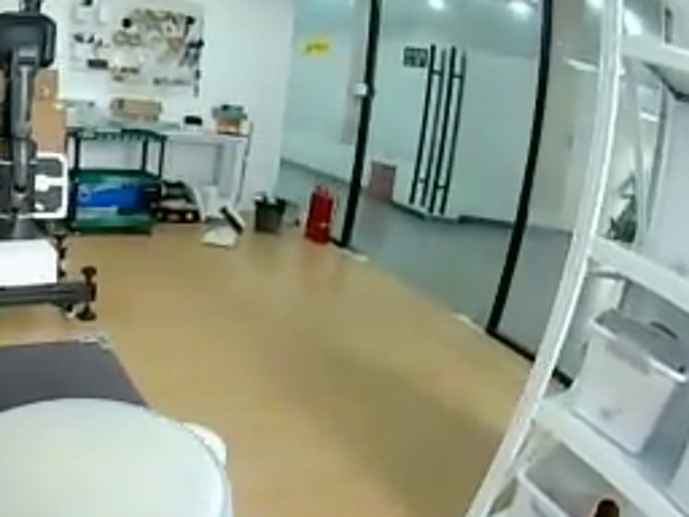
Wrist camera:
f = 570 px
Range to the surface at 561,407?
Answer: 4.4 ft
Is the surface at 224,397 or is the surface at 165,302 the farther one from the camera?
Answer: The surface at 165,302
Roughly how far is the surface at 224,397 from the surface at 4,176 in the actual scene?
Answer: 4.5 ft
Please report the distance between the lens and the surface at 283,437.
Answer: 6.4 ft
